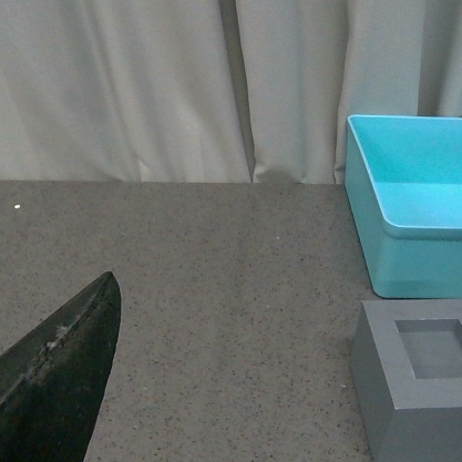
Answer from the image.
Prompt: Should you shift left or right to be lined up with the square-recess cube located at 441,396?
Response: Right.

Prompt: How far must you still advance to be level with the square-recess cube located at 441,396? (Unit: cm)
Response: 10.1 cm.

